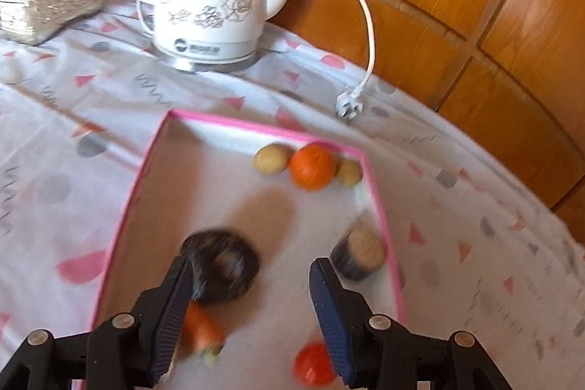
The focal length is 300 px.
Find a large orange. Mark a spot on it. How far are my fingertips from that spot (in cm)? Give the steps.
Where the fingertips would meet: pixel (249, 264), depth ≈ 13.1 cm
Large orange: pixel (313, 166), depth ≈ 23.9 cm
Ahead = object depth - fingertip depth = 23.9 - 13.1 = 10.8 cm
Right of the fingertips ≈ 5.2 cm
Down from the fingertips ≈ -5.1 cm
Straight-line distance = √(ahead² + right² + down²) = √(10.8² + 5.2² + (-5.1)²) = 13.0 cm
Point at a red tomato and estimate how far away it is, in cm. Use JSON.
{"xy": [313, 369], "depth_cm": 14.3}
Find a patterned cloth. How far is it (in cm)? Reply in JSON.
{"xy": [3, 153], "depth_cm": 20.9}
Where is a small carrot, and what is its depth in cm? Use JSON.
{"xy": [202, 335], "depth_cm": 14.4}
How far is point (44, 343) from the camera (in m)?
0.060
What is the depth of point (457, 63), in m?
0.345
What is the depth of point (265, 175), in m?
0.257
